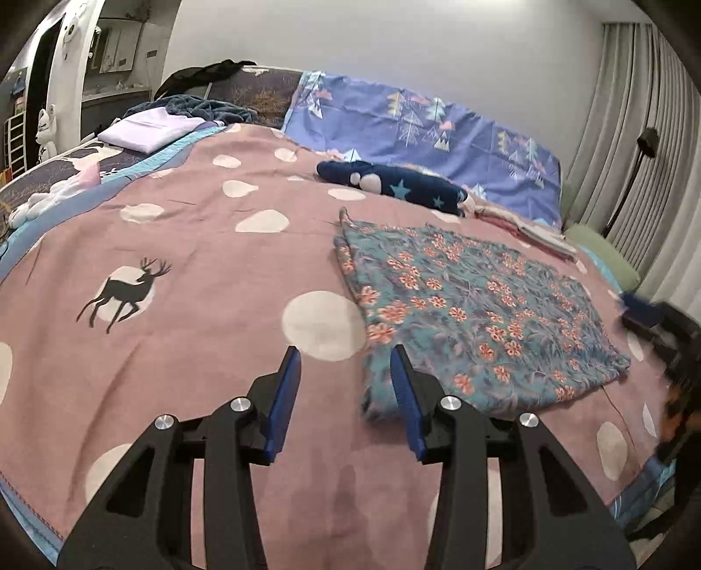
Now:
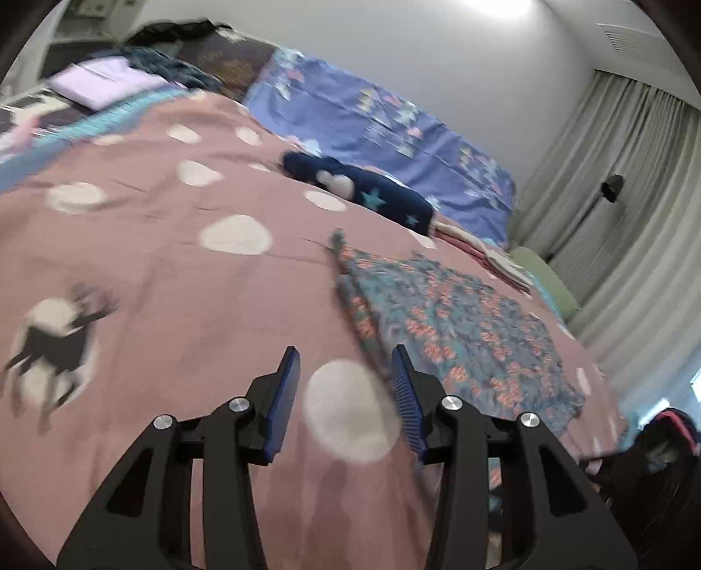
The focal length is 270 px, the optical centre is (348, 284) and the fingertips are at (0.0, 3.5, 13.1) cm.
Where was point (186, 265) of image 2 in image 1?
[221, 242]
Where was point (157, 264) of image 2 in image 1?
[200, 244]
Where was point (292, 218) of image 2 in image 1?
[310, 207]
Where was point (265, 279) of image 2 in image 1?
[280, 246]
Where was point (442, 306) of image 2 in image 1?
[444, 259]
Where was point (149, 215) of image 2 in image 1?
[197, 218]
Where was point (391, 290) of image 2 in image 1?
[383, 242]
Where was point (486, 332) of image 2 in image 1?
[494, 282]
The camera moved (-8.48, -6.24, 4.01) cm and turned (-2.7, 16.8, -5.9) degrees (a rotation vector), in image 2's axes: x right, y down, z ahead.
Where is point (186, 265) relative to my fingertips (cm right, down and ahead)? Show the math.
Same point in image 1: (221, 242)
Lens distortion: noticeable, but triangulation still works here
With the camera's turn undone = (221, 242) rotated by (2.7, -16.8, 5.9) degrees = (110, 198)
Shift in x = 110 − 186 = -76 px
Pixels from centre = 110 − 348 = -238 px
Depth = (focal length × move right − pixels from centre × move ahead) ÷ shift = (270 × (-8.48) − (-238) × 4.01) ÷ (-76) = (-2289.6 − (-954.38)) ÷ (-76) = -1335.22 ÷ (-76) = 17.6 cm
Right of the camera ≈ -12.2 cm
Down from the camera ≈ -1.5 cm
From the fingertips = (right, down, depth) − fingertips = (-12.2, -1.5, 17.6) − (0.0, 3.5, 13.1) = (-12.2, -5.0, 4.5) cm
Between the fingers? no
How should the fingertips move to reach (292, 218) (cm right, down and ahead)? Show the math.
Same point in image 1: (310, 207)
Lens distortion: small
With the camera's turn undone = (310, 207) rotated by (2.7, -16.8, 5.9) degrees = (232, 177)
Shift in x = 232 − 292 = -60 px
Pixels from centre = 232 − 348 = -116 px
Depth = (focal length × move right − pixels from centre × move ahead) ÷ shift = (270 × (-8.48) − (-116) × 4.01) ÷ (-60) = (-2289.6 − (-465.16)) ÷ (-60) = -1824.44 ÷ (-60) = 30.4 cm
Right of the camera ≈ -6.6 cm
Down from the camera ≈ -7.7 cm
From the fingertips = (right, down, depth) − fingertips = (-6.6, -7.7, 30.4) − (0.0, 3.5, 13.1) = (-6.6, -11.2, 17.3) cm
Between the fingers? no
